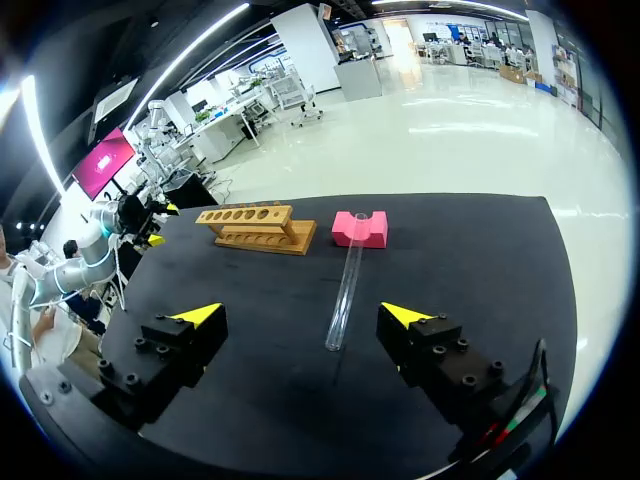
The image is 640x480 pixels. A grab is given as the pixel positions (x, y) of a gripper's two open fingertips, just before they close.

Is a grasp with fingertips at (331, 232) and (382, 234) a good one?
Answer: No

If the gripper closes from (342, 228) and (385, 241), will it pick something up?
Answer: No

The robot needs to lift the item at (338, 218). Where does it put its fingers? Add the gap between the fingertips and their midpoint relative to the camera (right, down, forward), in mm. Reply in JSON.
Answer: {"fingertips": [[359, 214], [360, 255]], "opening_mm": 83, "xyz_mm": [84, 2, 328]}

